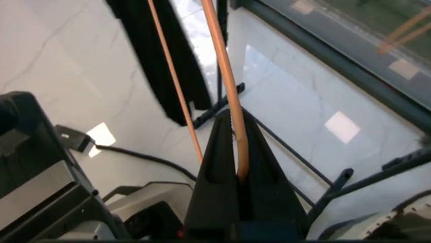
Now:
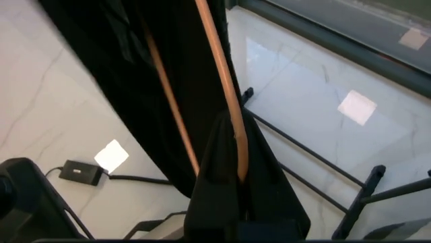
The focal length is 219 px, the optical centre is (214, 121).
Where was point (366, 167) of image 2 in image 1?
[337, 169]
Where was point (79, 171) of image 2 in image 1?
[67, 136]
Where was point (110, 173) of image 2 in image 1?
[97, 142]
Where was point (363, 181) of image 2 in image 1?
[332, 181]
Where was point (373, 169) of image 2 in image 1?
[342, 171]
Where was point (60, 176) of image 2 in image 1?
hidden
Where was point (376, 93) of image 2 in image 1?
[356, 105]
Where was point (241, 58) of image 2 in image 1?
[239, 55]
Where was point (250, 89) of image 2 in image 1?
[242, 84]
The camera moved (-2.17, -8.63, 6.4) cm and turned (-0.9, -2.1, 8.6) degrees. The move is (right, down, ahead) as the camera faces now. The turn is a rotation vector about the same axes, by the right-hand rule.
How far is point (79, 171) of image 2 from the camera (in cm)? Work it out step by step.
Match in image 1: (67, 136)
Lens distortion: small
Corrected for the turn = (67, 136) rotated by (0.9, 2.1, -8.6) degrees = (82, 153)
Parallax in y = 153 - 171 = -18 px
Pixels from centre = 153 - 121 = 32 px
Depth = (focal length * move down - pixels from centre * move ahead) / parallax = (219 * (-8.63) - 32 * 6.4) / (-18) = (-1889.97 - 204.8) / (-18) = -2094.77 / (-18) = 116.4 cm
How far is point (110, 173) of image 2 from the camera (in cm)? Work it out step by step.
Match in image 1: (97, 142)
Lens distortion: small
Corrected for the turn = (97, 142) rotated by (0.9, 2.1, -8.6) degrees = (111, 155)
Parallax in y = 155 - 173 = -18 px
Pixels from centre = 155 - 121 = 34 px
Depth = (focal length * move down - pixels from centre * move ahead) / parallax = (219 * (-8.63) - 34 * 6.4) / (-18) = (-1889.97 - 217.6) / (-18) = -2107.57 / (-18) = 117.1 cm
